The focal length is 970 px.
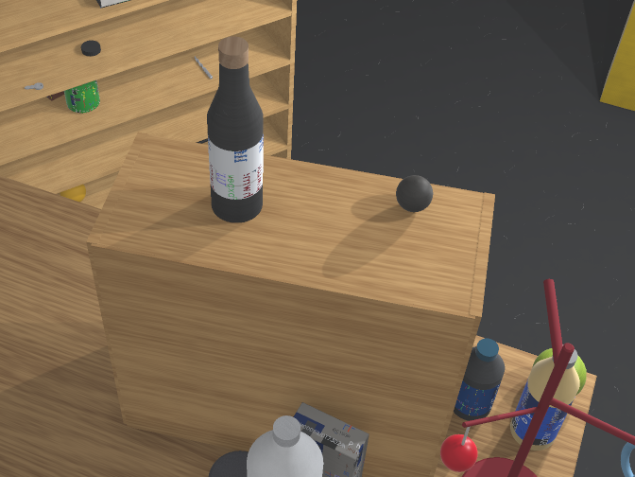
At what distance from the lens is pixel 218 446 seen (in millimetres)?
1375

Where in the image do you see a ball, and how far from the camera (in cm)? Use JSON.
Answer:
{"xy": [414, 193], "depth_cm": 110.6}

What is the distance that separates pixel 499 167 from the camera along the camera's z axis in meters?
2.701

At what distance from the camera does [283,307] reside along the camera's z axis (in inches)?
43.12

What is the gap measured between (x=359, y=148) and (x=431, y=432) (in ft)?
5.174

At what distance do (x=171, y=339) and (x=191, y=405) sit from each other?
15.2 centimetres

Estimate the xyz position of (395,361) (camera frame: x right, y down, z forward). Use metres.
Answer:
(0.091, 0.142, 1.130)

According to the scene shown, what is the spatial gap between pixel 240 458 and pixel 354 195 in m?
0.421

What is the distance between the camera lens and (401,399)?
3.902 feet

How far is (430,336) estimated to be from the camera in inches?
42.55

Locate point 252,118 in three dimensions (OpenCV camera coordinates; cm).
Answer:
(-6.8, -12.5, 100.9)

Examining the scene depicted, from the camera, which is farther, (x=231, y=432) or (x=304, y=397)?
(x=231, y=432)

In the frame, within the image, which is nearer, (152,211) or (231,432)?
(152,211)

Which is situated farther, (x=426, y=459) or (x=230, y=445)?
(x=230, y=445)

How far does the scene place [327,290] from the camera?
105.7 centimetres

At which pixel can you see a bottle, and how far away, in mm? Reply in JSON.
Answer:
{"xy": [235, 138], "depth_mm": 1012}

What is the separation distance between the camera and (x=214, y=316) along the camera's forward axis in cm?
113.6

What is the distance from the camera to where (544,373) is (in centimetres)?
129.1

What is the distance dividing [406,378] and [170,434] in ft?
1.334
